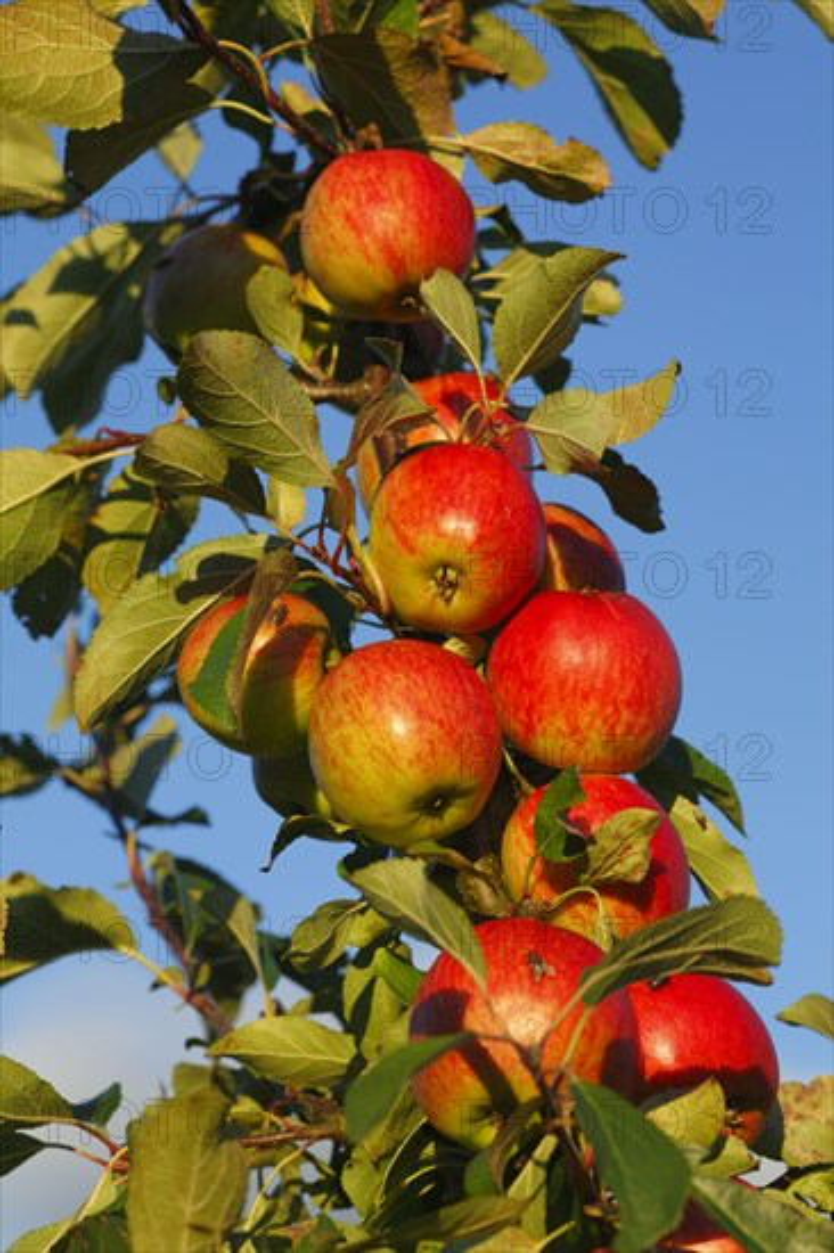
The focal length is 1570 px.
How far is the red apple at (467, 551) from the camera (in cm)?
213.1
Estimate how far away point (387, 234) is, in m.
2.545
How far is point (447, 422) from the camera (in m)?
2.531
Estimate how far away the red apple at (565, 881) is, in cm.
202.7
